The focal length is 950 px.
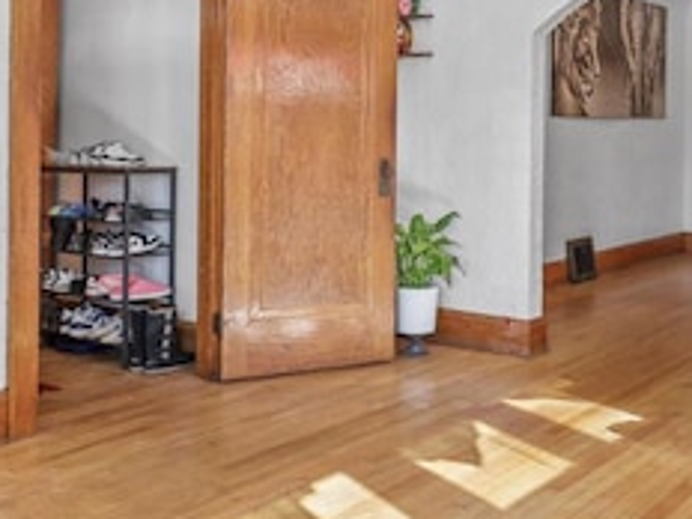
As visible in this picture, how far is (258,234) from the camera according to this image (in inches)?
174

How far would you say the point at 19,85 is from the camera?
11.7ft

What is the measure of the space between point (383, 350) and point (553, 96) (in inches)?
110

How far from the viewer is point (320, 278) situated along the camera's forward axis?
4.58 meters

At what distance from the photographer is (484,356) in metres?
4.83

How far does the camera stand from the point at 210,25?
435cm

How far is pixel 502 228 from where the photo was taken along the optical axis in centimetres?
486

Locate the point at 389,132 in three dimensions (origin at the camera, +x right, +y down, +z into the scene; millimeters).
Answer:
(223, -632, 4697)

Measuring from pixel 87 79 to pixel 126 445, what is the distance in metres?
2.44

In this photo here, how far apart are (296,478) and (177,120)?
89.5 inches

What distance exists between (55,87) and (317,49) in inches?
69.0

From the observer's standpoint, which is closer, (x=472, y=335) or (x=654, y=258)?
(x=472, y=335)

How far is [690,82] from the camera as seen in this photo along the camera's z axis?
8182 mm

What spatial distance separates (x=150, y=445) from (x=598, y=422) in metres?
1.64

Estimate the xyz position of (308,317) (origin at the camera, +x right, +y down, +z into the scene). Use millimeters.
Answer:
(-149, 254, 4562)

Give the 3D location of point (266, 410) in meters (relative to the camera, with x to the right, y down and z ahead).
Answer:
(-0.29, 0.58, 4.00)

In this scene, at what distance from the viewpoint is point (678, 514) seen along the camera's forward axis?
2.79 meters

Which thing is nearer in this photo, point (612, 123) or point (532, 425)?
point (532, 425)

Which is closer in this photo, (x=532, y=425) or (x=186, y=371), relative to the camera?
(x=532, y=425)

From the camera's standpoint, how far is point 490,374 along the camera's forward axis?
4.46m

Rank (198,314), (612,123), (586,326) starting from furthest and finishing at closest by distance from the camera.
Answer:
(612,123)
(586,326)
(198,314)

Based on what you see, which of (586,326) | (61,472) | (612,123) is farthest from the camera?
(612,123)

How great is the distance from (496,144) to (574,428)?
5.67 ft
